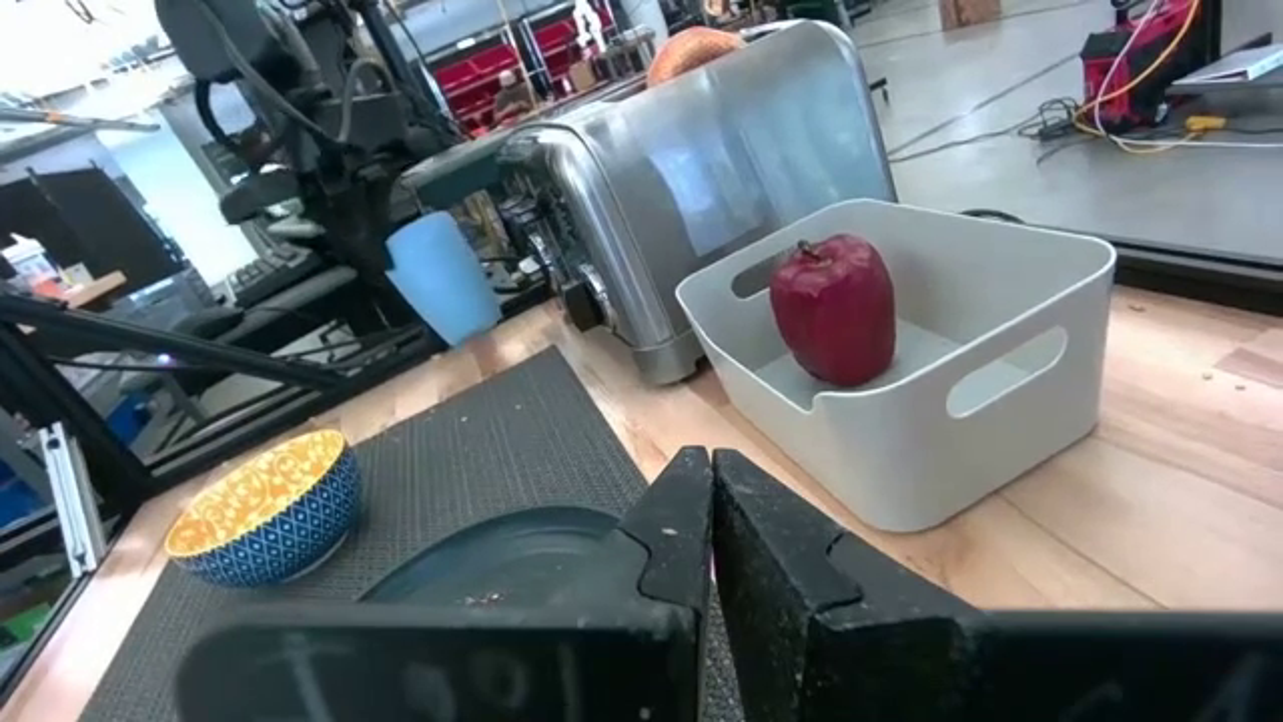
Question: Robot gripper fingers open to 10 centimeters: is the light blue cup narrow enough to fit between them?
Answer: Yes

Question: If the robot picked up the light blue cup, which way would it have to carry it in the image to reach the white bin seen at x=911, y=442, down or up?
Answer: Down

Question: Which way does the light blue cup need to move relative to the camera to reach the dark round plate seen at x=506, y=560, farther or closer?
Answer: Closer

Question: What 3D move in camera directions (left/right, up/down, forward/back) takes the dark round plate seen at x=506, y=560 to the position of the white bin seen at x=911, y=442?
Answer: Right: 17.4 centimeters; up: 7.4 centimeters; back: 9.6 centimeters

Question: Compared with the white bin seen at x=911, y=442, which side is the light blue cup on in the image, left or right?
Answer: Left

